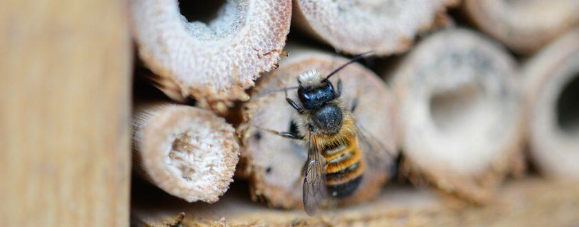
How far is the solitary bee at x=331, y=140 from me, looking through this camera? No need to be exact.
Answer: 7 cm
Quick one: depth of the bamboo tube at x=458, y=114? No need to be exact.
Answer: 8 cm
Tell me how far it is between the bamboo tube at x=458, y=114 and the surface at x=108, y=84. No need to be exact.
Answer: 4 cm
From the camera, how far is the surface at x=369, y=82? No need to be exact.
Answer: 6 cm
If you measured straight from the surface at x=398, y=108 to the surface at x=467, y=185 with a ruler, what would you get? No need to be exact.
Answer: 1 cm
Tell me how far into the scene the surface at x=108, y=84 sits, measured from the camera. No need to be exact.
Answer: 5 cm
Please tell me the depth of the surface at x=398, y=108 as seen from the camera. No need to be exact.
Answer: 7 cm
